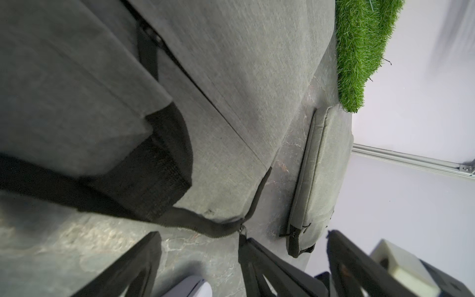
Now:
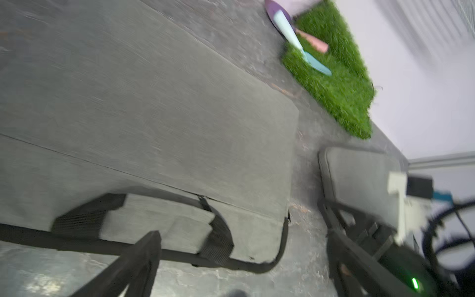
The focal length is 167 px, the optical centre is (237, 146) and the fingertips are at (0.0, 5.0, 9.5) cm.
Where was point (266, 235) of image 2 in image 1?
[244, 182]
